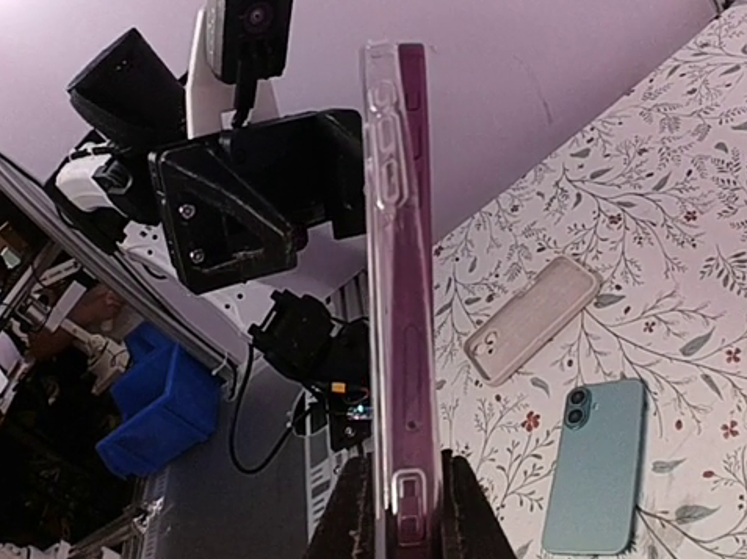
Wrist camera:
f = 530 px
Which way, left or right in the camera view, would the pink phone at 396,545 need to slide to close the horizontal gap with the teal phone at 595,481?
right
If this image were mirrored left-to-right, would the pink phone at 396,545 then be to the right or left of the teal phone at 595,481?
right
Using clock directions with 12 straight ahead, is the phone case at 536,313 nearer 9 o'clock or 3 o'clock for someone in front of the camera facing it?
9 o'clock
Say someone nudges the phone case at 536,313 straight toward the middle of the picture. Would it slide right or left?
left
